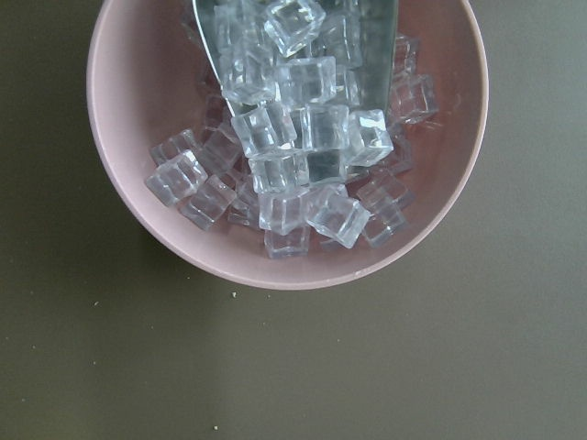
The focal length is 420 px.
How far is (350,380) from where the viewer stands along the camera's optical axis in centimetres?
31.8

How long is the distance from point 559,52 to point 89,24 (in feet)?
1.131

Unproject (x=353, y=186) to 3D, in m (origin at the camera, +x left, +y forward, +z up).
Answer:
(-0.036, 0.261, 0.020)

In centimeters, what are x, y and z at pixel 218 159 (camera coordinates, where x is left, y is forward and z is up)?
(4.5, 25.3, 3.6)

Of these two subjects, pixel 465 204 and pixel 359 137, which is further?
pixel 465 204

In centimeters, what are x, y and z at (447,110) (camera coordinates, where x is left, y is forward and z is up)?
(-8.9, 24.8, 6.3)

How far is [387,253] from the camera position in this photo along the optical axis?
0.220 meters

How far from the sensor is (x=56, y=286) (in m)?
0.304

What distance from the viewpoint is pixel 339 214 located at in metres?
0.220

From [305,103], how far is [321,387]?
0.212 meters

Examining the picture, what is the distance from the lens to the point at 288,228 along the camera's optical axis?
0.232 m

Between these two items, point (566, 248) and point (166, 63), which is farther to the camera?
point (566, 248)

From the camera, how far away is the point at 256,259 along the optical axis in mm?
246

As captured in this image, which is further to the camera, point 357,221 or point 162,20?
point 162,20

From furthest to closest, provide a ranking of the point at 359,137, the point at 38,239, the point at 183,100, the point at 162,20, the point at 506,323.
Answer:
the point at 506,323, the point at 38,239, the point at 183,100, the point at 162,20, the point at 359,137

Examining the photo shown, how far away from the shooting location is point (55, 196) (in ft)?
0.990

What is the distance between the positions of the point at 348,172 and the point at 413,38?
92 millimetres

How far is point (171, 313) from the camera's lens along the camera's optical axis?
0.309 metres

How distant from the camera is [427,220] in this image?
221 mm

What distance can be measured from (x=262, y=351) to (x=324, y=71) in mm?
204

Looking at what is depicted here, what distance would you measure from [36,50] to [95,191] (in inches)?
4.20

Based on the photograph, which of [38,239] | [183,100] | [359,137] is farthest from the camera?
[38,239]

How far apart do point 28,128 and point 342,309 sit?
0.852 ft
